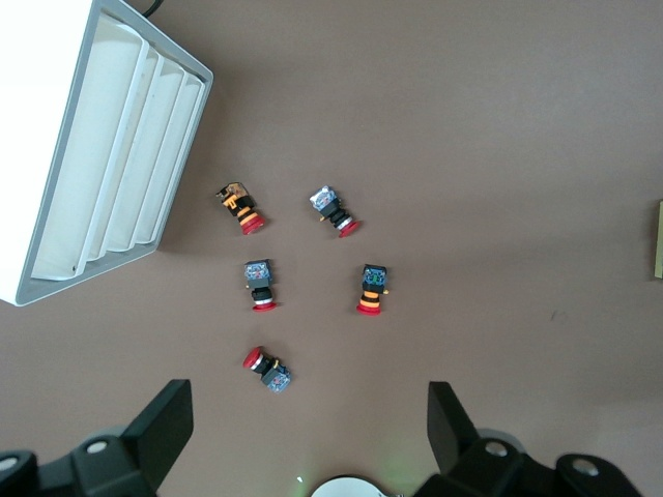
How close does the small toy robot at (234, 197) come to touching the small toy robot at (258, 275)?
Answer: 4.3 cm.
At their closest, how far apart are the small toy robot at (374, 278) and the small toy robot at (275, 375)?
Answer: 15.8 cm.
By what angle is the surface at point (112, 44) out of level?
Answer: 75°.
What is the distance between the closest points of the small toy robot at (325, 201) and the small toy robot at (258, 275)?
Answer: 10.2 cm.
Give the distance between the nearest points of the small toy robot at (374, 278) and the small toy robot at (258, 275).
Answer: 13.0 cm.
